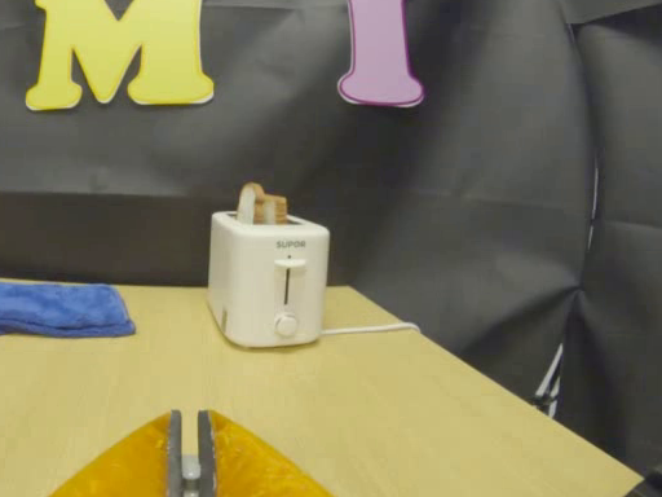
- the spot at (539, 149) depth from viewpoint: 793 mm.
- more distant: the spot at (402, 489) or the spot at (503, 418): The spot at (503, 418).
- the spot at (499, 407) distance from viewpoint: 414 mm.
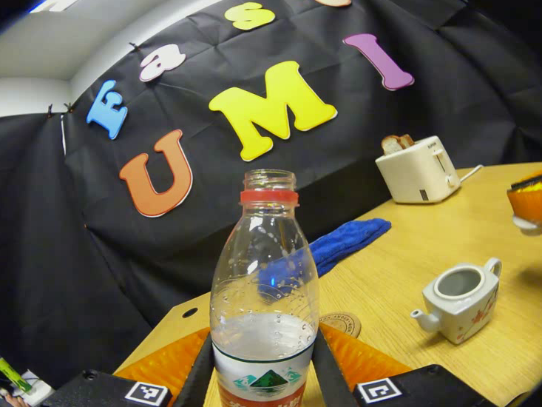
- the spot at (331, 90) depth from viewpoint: 645 mm.
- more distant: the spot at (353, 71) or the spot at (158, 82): The spot at (158, 82).
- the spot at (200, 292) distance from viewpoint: 707 mm.
